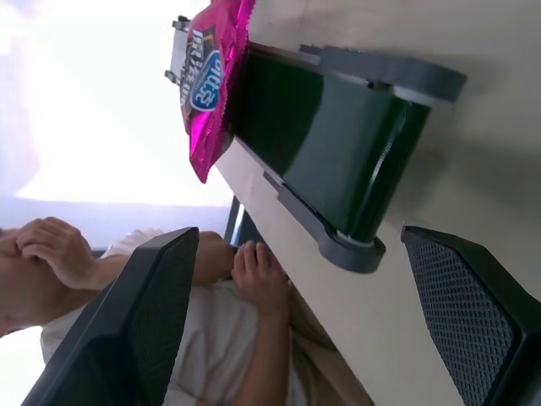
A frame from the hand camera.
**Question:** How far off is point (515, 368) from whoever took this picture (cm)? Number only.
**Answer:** 5.9

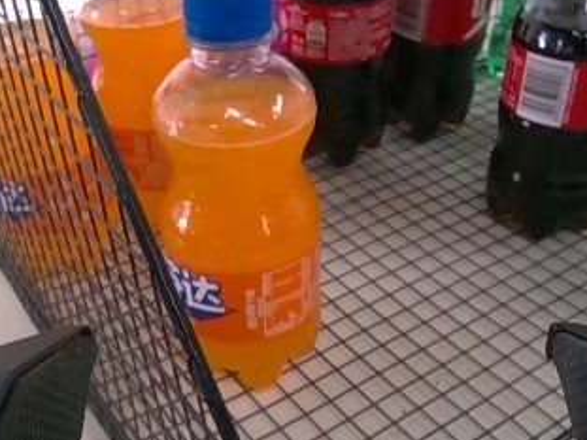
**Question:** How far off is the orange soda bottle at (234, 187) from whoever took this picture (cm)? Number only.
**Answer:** 24.9

